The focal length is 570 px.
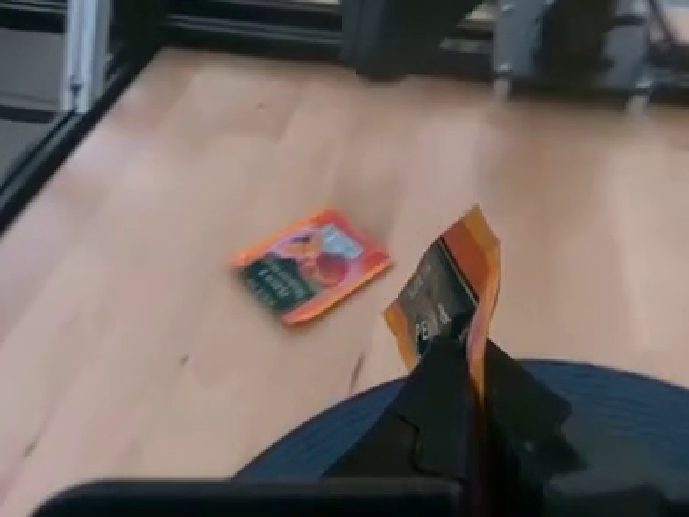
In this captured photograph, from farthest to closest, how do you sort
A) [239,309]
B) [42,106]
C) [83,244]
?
[42,106] > [83,244] > [239,309]

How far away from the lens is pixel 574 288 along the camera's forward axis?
0.32 metres

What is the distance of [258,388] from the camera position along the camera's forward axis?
0.29 meters

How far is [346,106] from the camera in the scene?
1.463 feet

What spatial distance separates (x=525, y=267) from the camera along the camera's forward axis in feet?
1.09

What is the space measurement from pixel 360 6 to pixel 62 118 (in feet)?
1.26

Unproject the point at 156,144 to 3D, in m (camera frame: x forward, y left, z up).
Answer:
(0.420, 0.132, 0.081)

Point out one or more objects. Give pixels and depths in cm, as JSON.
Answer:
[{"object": "held tea bag", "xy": [447, 298], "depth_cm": 10.9}]

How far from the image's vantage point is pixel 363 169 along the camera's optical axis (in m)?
0.40

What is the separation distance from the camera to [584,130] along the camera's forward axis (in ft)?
1.37

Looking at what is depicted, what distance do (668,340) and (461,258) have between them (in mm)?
246

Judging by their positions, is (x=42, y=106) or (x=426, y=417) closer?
(x=426, y=417)

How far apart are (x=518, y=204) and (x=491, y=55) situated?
0.15 metres

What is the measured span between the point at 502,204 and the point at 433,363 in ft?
0.97

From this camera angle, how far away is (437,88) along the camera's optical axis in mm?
460

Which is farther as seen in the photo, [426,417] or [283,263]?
[283,263]

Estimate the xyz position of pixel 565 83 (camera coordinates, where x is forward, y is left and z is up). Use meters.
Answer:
(0.428, -0.171, 0.135)

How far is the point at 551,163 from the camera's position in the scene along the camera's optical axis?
0.39 metres
